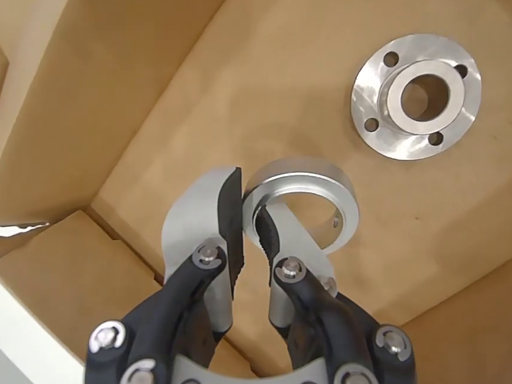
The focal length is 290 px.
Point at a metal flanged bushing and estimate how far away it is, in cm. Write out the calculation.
Position in the image: (415, 95)
Edge pixels: (374, 54), (458, 139)
Apparent size = sqrt((458 - 374)**2 + (139 - 54)**2) = 120 px
Real size ~ 5.5 cm
Depth = focal length * real size / apparent size = 290 * 5.5 / 120 = 13.3 cm
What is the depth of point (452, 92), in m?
0.111
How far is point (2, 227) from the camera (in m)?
0.176
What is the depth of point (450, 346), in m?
0.137
